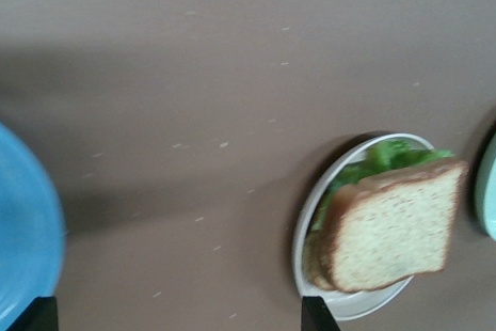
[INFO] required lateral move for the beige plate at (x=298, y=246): right
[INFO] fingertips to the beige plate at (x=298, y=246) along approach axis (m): 0.207
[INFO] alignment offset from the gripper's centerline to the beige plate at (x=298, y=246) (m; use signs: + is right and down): (0.092, 0.044)
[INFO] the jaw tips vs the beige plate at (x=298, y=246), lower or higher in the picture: lower
